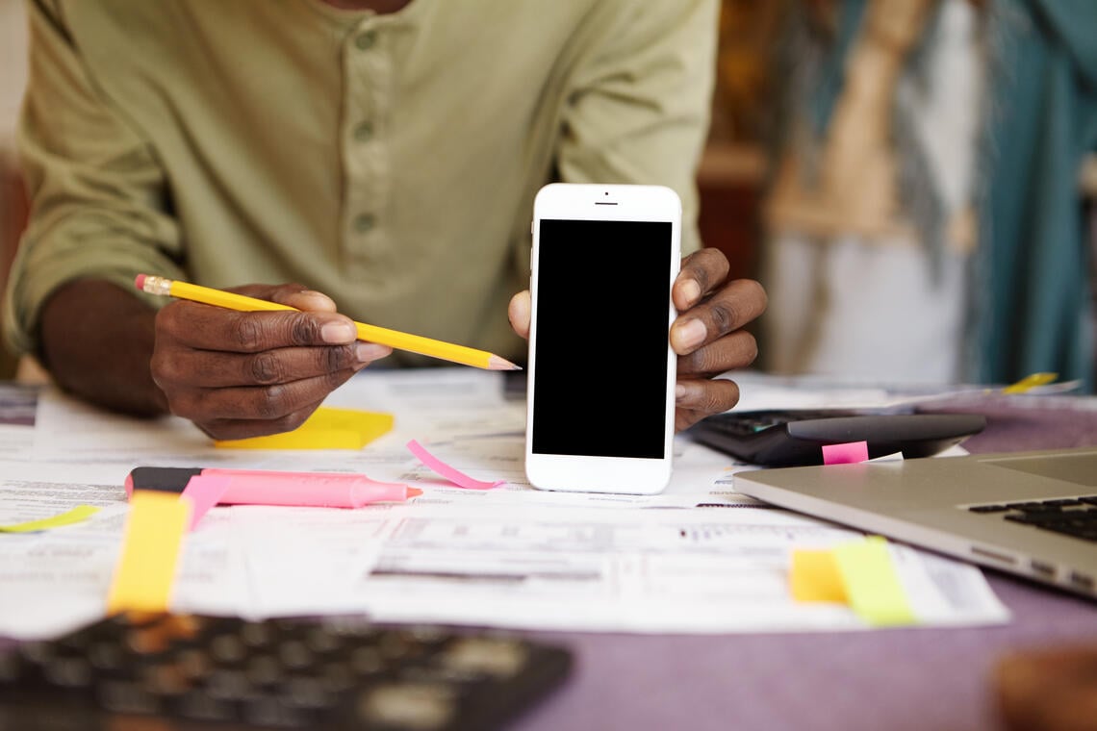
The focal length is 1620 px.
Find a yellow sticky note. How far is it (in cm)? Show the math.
Location: (321, 433)
Opposite edges: (218, 446), (392, 422)
Size in pixels = sqrt((392 - 218)**2 + (446 - 422)**2) = 176 px
Physical size ~ 8.9 cm
Distance from the camera = focal length * physical size / size in pixels = 1620 * 8.9 / 176 = 81.9 cm
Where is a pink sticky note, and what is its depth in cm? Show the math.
Location: (448, 470)
Opposite edges: (407, 446), (497, 487)
Size in pixels = sqrt((497 - 407)**2 + (487 - 446)**2) = 99 px
Physical size ~ 4.5 cm
Distance from the camera = focal length * physical size / size in pixels = 1620 * 4.5 / 99 = 73.6 cm
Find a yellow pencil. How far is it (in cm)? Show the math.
Location: (361, 327)
Opposite edges: (134, 281), (519, 369)
Size in pixels = sqrt((519 - 134)**2 + (369 - 281)**2) = 395 px
Physical size ~ 17.8 cm
Distance from the camera = focal length * physical size / size in pixels = 1620 * 17.8 / 395 = 73.0 cm
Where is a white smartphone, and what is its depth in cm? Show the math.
Location: (602, 339)
Opposite edges: (596, 490), (606, 186)
Size in pixels = sqrt((606 - 596)**2 + (490 - 186)**2) = 304 px
Physical size ~ 13.7 cm
Distance from the camera = focal length * physical size / size in pixels = 1620 * 13.7 / 304 = 73.0 cm
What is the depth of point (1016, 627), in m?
0.559
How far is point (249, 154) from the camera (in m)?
1.049
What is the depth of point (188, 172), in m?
1.043
